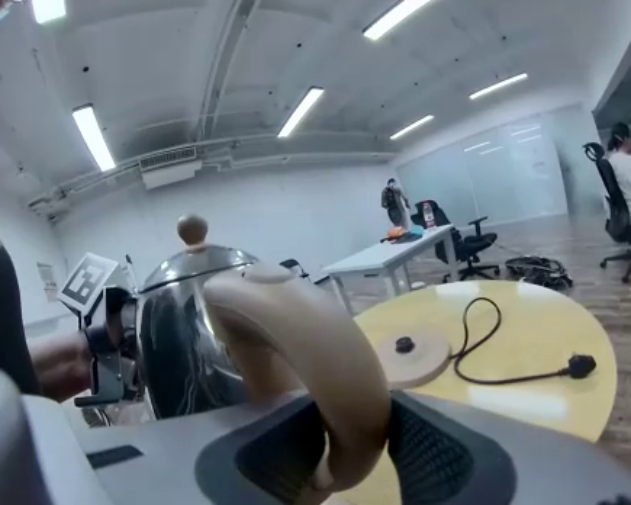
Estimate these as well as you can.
What is the depth value of the spot at pixel (280,200) in feet? Answer: 14.8 feet
What is the depth value of the spot at pixel (312,135) in feet? Answer: 14.3 feet
What is the depth value of the spot at pixel (359,304) in feet? Answer: 9.0 feet
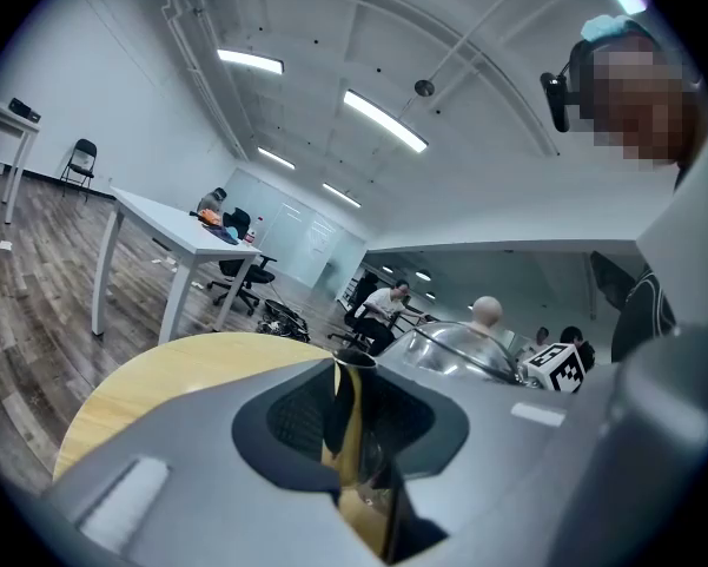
What is the depth value of the spot at pixel (189,259) in feet? Answer: 1.6 feet
What is the depth value of the spot at pixel (478,196) in feet? Answer: 7.7 feet
What is the depth value of the spot at pixel (322,264) in feet? Answer: 18.5 feet
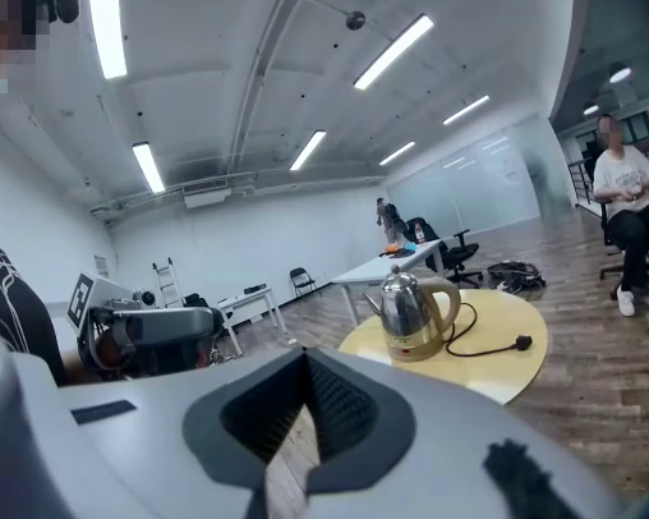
What is the depth value of the kettle seen at (414,304) in feet? Answer: 1.4 feet
What is the depth value of the spot at pixel (313,234) in feet? Answer: 16.0 feet
What is the depth value of the spot at pixel (449,119) in feet? Answer: 11.3 feet
